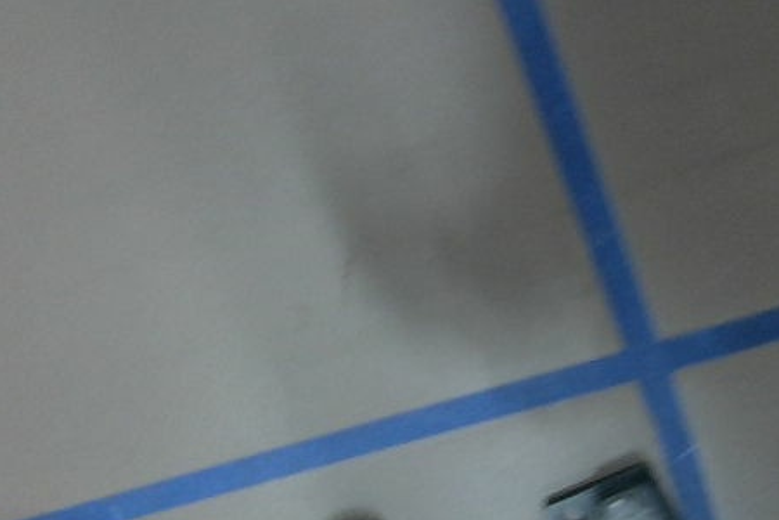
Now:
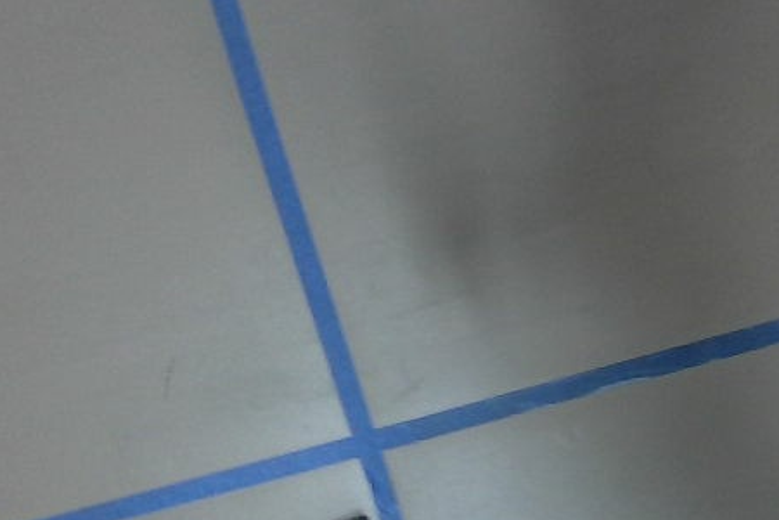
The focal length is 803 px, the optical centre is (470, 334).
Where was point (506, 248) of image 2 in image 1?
out of view
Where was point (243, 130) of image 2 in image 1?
out of view
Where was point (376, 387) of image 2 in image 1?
[662, 275]
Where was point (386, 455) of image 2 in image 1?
[678, 375]
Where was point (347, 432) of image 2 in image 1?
[618, 344]
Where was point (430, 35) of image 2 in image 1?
out of view
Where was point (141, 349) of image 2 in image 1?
[308, 228]
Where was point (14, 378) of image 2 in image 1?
[122, 278]
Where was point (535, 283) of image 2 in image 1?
out of view
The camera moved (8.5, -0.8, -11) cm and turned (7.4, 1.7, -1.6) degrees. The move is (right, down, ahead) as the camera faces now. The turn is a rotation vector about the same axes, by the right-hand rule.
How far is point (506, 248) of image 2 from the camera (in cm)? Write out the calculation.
In image 1: out of view, so can't triangulate
Estimated depth ≈ 32.0 cm
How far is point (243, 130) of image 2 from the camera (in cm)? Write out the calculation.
In image 1: out of view, so can't triangulate
Estimated depth ≈ 31.3 cm
